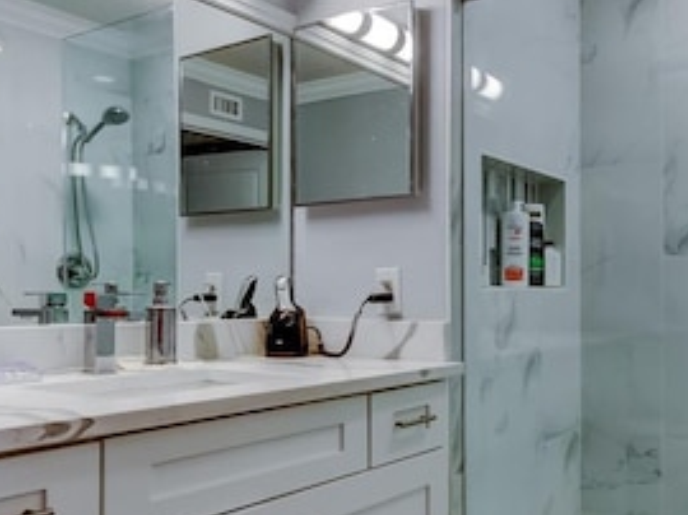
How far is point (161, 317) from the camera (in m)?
1.743
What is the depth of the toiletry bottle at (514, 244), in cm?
214.8
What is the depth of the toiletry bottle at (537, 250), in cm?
221.9
